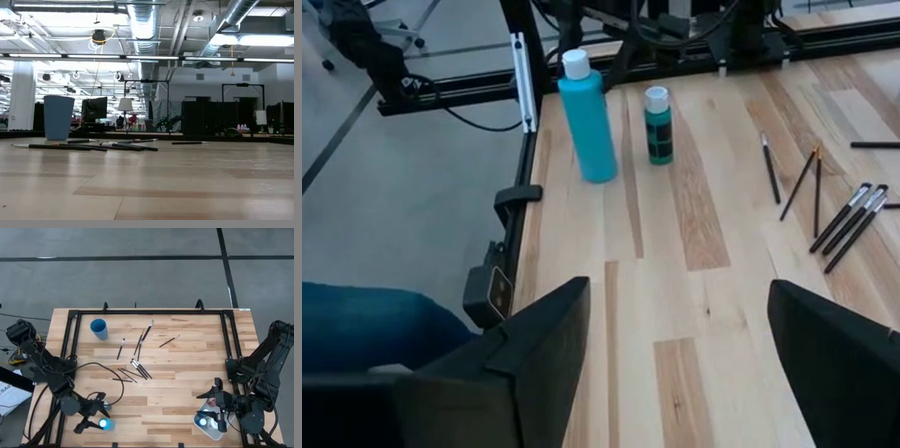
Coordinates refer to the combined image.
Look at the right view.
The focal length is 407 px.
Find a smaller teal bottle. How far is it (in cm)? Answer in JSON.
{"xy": [657, 125], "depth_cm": 50.2}
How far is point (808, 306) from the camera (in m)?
0.085
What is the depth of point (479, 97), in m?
0.704
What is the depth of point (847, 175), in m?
0.501
